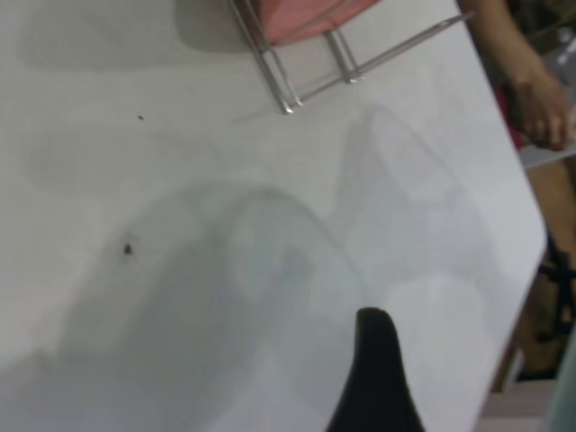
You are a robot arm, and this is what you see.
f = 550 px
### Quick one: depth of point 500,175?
20.9 inches

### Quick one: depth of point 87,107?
9.0 inches

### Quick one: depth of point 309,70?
13.3 inches

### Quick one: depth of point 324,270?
12.5 inches

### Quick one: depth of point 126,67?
9.7 inches

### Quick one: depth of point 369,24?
15.7 inches

